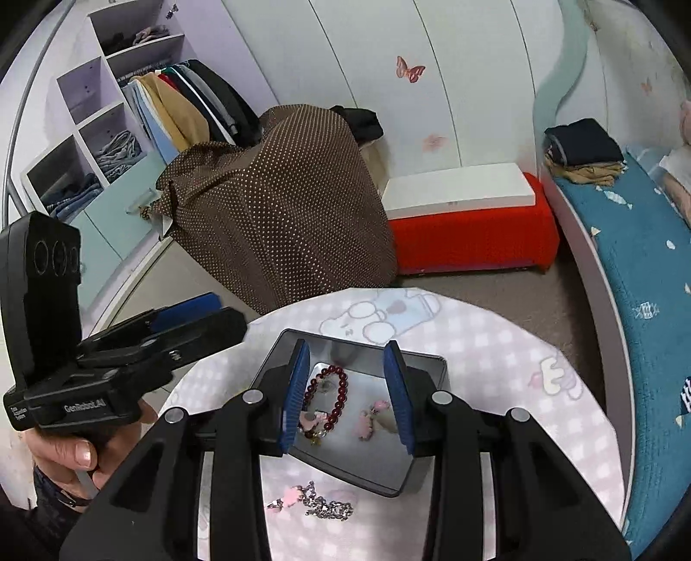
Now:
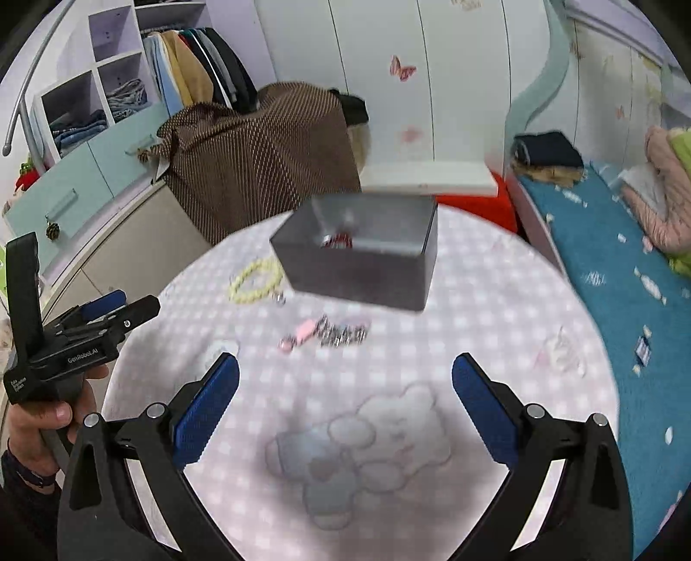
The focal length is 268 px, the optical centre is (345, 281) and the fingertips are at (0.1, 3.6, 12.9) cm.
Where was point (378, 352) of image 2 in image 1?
[362, 531]
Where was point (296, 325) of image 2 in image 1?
[285, 484]
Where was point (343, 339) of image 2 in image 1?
[329, 512]
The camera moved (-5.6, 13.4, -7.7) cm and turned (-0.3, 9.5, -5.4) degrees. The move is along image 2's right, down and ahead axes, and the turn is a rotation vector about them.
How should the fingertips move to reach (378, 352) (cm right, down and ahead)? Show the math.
Same point in image 1: (362, 531)
Lens distortion: too large to triangulate
Depth ≈ 21.3 cm
Right of the camera ≈ 2.7 cm
Down from the camera ≈ 5.9 cm
Offset = (right, down, depth) - fingertips = (2.7, 5.9, 21.3) - (0.1, 3.6, 12.9) = (2.6, 2.3, 8.4) cm
Would the fingertips close on that exact spot? no
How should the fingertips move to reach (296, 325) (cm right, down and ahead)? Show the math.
Same point in image 1: (285, 484)
Lens distortion: too large to triangulate
Depth ≈ 25.1 cm
Right of the camera ≈ -4.6 cm
Down from the camera ≈ 4.3 cm
Offset = (right, down, depth) - fingertips = (-4.6, 4.3, 25.1) - (0.1, 3.6, 12.9) = (-4.7, 0.7, 12.2) cm
Would the fingertips close on that exact spot? no
